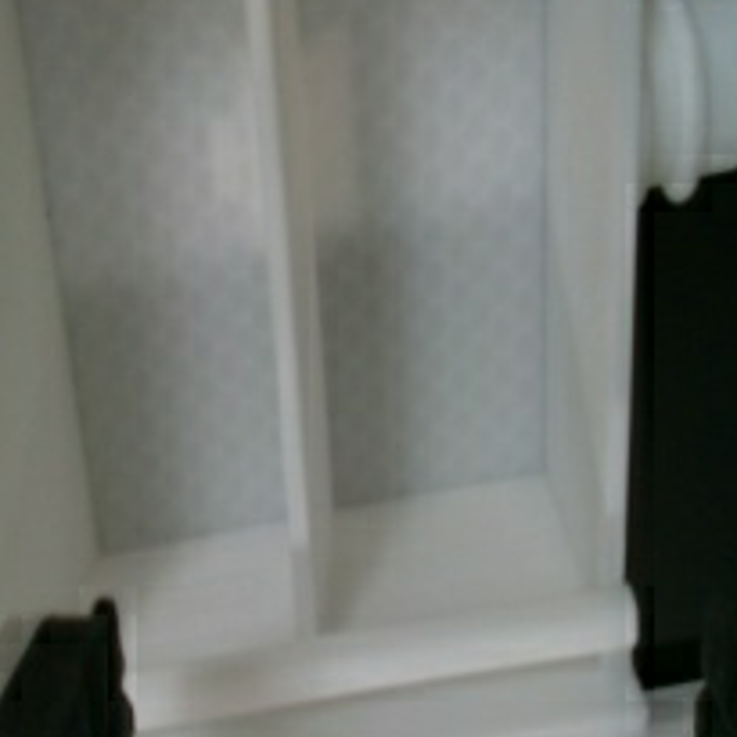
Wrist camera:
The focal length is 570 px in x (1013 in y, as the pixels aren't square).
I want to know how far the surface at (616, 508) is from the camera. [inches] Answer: 4.4 inches
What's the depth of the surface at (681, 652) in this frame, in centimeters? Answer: 16.9 centimeters
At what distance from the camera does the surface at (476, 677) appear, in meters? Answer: 0.107 meters
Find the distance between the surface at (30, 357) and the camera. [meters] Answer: 0.132 meters
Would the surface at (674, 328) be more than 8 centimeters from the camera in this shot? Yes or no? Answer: yes
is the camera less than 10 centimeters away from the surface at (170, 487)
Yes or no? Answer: no
